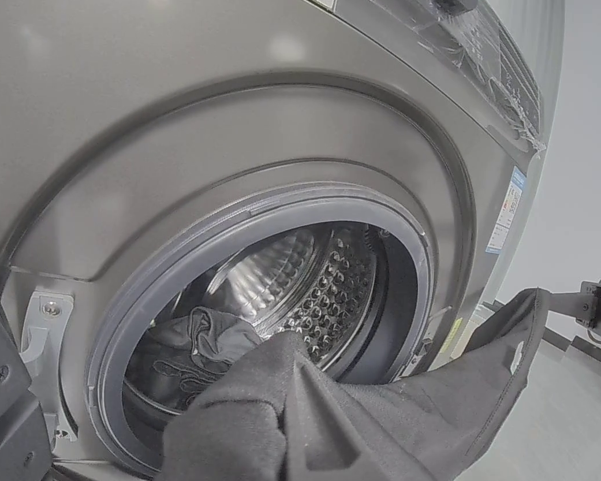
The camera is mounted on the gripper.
(1) If I'm looking through this camera, how far away is the surface at <101, 293> (centimetres)? No need to be exact. Reply in plain English.
Solution: Looks like 14 cm.
(2) In this picture, how far from the camera is the surface at <290, 69> (centimetres)? No need to be exact. Reply in plain English.
Solution: Around 14 cm.
(3) how far is it the surface at <290, 69> to the surface at <254, 149>
Give it in centimetres. No need to be exact. Reply in plain English.
Solution: My estimate is 5 cm.
(4) What is the depth value of the surface at <254, 149> (centimetres)? No need to be exact. Reply in plain English.
Solution: It's about 16 cm away.
